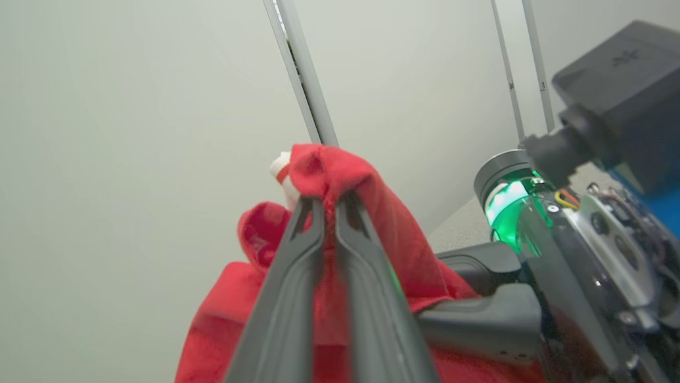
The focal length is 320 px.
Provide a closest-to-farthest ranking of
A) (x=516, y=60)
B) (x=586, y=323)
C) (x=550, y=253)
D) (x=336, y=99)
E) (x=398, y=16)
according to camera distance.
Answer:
(x=586, y=323), (x=550, y=253), (x=336, y=99), (x=398, y=16), (x=516, y=60)

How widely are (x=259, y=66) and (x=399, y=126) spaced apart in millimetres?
463

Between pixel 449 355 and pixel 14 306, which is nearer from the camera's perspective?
pixel 449 355

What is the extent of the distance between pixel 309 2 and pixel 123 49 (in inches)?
16.75

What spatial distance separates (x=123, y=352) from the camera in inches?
21.70

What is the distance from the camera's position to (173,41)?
0.568 m

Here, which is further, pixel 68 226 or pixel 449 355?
pixel 68 226

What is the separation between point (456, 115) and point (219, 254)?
92.5cm

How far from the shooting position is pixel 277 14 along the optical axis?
0.692 metres

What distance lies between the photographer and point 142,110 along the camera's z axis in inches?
21.53

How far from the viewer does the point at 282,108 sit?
72.4 cm

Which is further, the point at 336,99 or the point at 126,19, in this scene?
the point at 336,99

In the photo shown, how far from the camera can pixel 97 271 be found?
52.2cm

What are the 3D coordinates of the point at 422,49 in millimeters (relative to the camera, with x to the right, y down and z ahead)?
(269, -462, 1010)

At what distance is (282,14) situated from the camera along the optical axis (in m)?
0.697

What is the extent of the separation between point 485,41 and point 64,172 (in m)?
1.397

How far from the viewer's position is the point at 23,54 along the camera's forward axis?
0.439 m

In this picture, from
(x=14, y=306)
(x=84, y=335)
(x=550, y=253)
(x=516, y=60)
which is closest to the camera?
(x=550, y=253)

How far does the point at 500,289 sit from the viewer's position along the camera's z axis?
0.369 feet

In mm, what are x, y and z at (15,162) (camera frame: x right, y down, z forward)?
(-476, -42, 446)

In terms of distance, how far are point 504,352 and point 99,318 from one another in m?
0.634

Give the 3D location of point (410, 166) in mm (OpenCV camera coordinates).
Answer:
(224, -81, 1010)

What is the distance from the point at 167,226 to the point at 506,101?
4.531 ft
